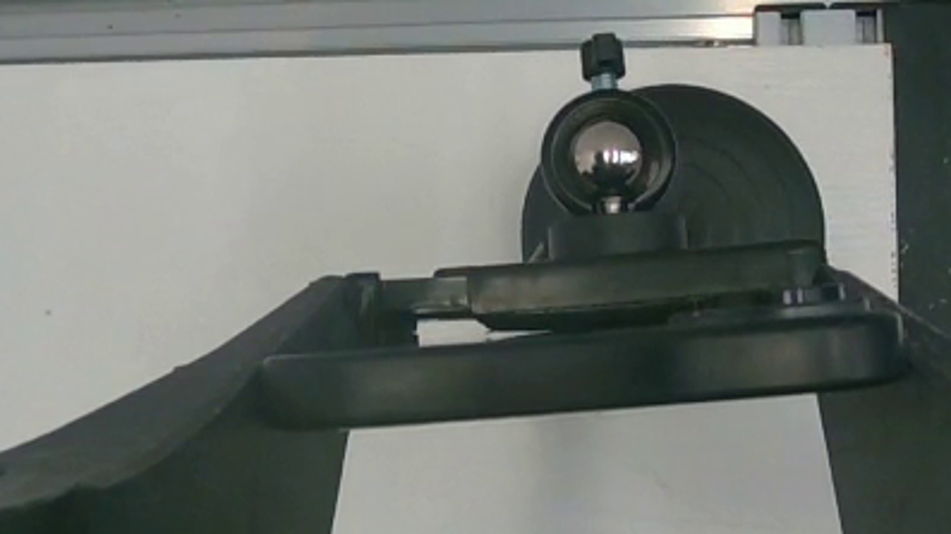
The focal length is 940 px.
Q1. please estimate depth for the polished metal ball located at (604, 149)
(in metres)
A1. 0.182 metres

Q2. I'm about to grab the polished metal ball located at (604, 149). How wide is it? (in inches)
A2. 0.5 inches

